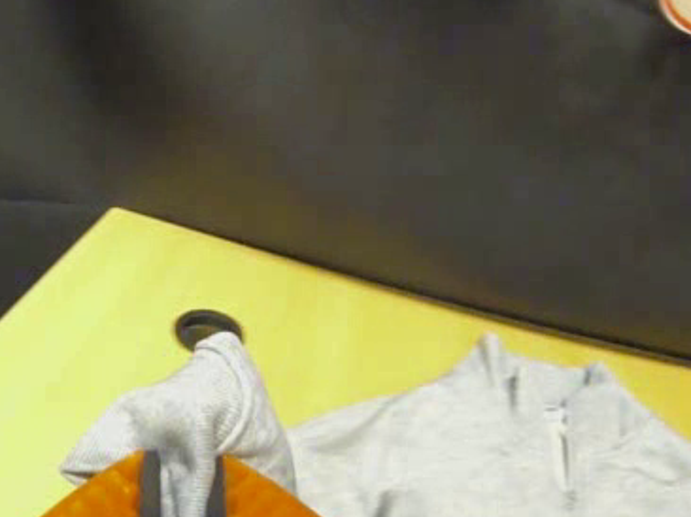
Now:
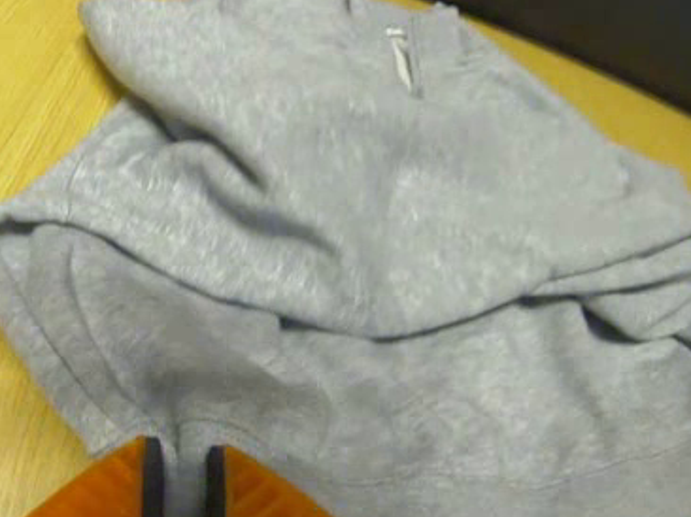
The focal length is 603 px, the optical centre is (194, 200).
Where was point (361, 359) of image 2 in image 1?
out of view
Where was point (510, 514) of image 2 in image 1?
out of view
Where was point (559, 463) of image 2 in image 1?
out of view
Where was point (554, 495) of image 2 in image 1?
out of view
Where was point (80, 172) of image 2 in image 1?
out of view
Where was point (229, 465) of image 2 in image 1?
on the gripper
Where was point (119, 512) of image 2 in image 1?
on the gripper
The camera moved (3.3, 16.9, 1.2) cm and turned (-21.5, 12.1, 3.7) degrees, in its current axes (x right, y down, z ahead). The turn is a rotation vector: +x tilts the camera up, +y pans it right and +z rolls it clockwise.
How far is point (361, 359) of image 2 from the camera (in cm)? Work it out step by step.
In image 1: out of view, so can't triangulate
Depth by eye ≈ 22.1 cm
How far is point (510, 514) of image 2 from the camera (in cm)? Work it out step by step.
In image 1: out of view, so can't triangulate
Depth by eye ≈ 18.4 cm
